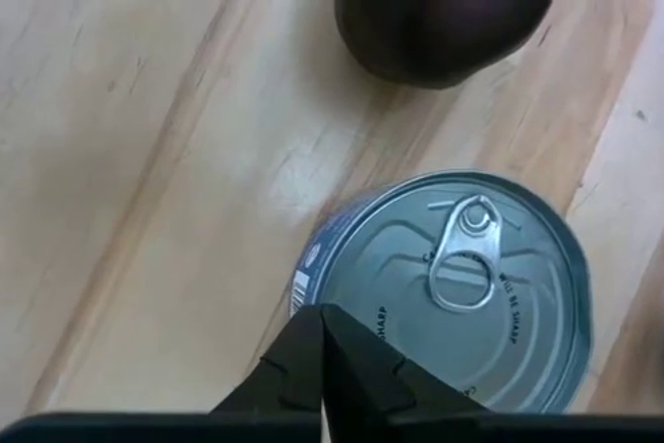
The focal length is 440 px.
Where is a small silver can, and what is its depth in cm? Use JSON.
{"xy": [445, 256], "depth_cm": 12.0}
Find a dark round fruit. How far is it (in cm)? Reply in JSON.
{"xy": [421, 42], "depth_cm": 10.3}
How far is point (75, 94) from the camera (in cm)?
12.3
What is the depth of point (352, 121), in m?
0.14
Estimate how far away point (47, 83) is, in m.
0.12
